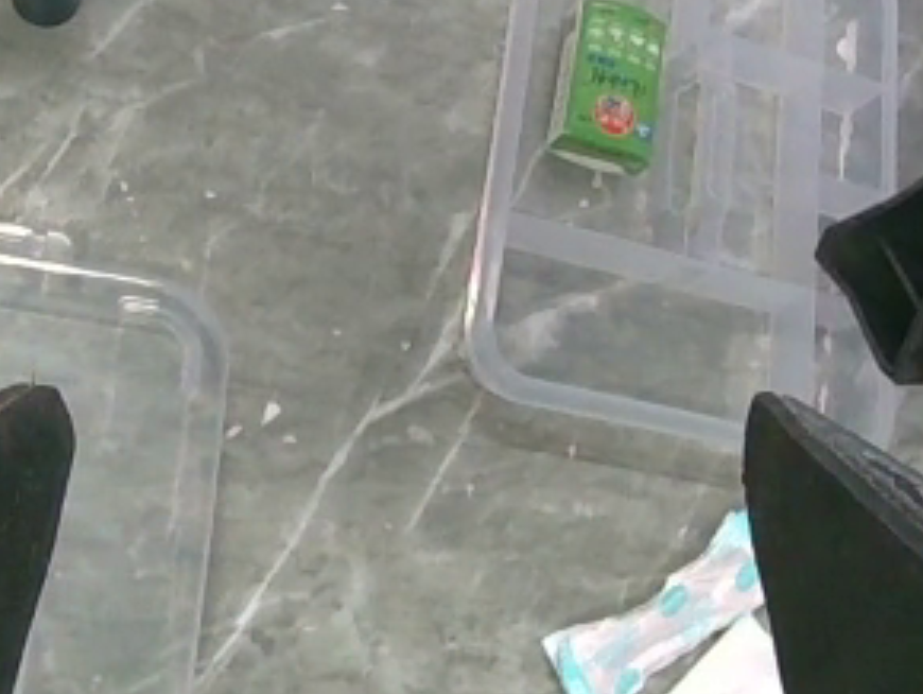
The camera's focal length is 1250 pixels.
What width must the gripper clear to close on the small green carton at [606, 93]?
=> Around 35 mm.
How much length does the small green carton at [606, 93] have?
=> Around 60 mm.
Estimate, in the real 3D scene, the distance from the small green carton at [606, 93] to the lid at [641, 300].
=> Around 73 mm.
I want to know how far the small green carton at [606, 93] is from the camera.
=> Around 427 mm.
